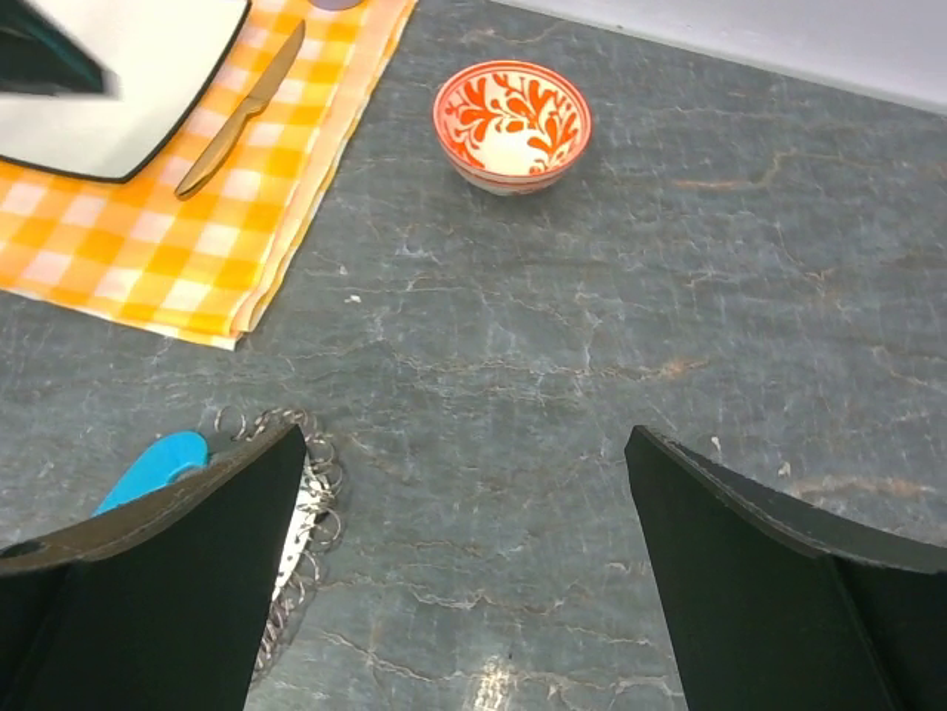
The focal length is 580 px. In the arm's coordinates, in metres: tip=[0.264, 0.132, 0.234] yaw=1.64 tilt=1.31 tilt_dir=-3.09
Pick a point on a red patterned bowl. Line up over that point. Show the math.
Red patterned bowl: at (511, 122)
Where the gripper would land: (453, 550)
Offset right in the image ≈ 0.045 m
Offset up in the image ≈ 0.323 m
Image right, in the arm's axes = (cos(yaw), sin(yaw)) = (cos(1.64), sin(1.64)) = (-0.069, 0.998)
Image up, in the arm's axes = (-sin(yaw), cos(yaw)) = (-0.998, -0.069)
Move = offset right · image right + offset up · image up = 0.045 · (-0.069, 0.998) + 0.323 · (-0.998, -0.069) = (-0.325, 0.023) m
Target = tip + move = (0.264, 0.132) + (-0.325, 0.023) = (-0.061, 0.155) m
Distance to move = √((-0.325)² + 0.023²) = 0.326 m
Lined up before the move (within 0.02 m)? 0.326 ≥ 0.02, so no
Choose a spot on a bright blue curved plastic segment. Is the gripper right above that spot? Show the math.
Bright blue curved plastic segment: at (175, 452)
Where the gripper would land: (453, 550)
Offset right in the image ≈ -0.174 m
Offset up in the image ≈ 0.058 m
Image right, in the arm's axes = (cos(yaw), sin(yaw)) = (cos(1.64), sin(1.64)) = (-0.069, 0.998)
Image up, in the arm's axes = (-sin(yaw), cos(yaw)) = (-0.998, -0.069)
Move = offset right · image right + offset up · image up = -0.174 · (-0.069, 0.998) + 0.058 · (-0.998, -0.069) = (-0.046, -0.178) m
Target = tip + move = (0.264, 0.132) + (-0.046, -0.178) = (0.218, -0.046) m
Distance to move = √((-0.046)² + (-0.178)²) = 0.184 m
Lined up (within 0.02 m)? 0.184 ≥ 0.02, so no
